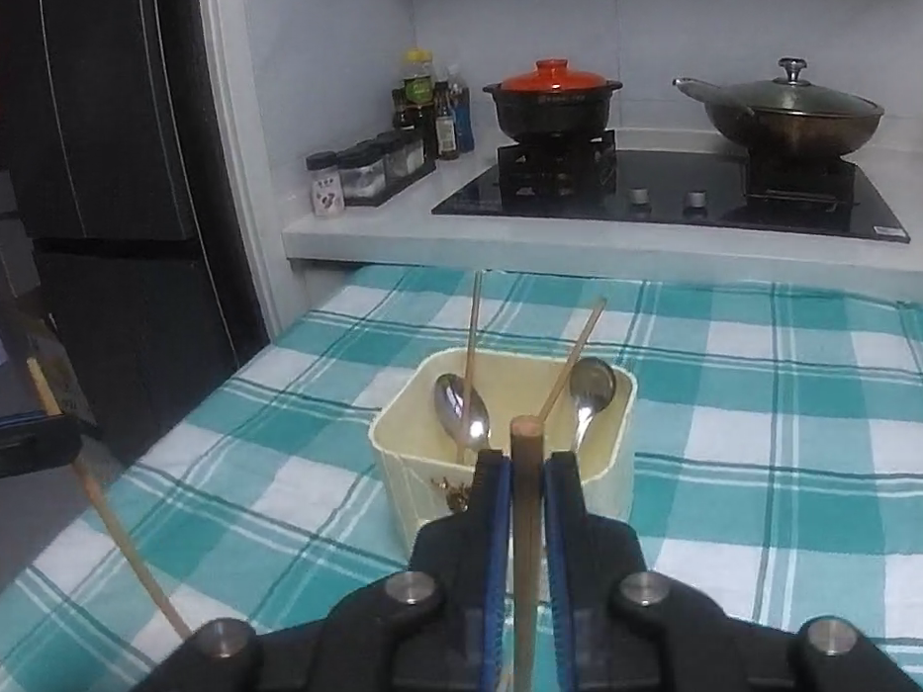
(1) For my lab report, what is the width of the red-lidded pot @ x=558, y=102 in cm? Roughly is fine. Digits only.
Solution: 20
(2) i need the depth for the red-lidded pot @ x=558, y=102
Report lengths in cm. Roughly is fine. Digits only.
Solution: 98
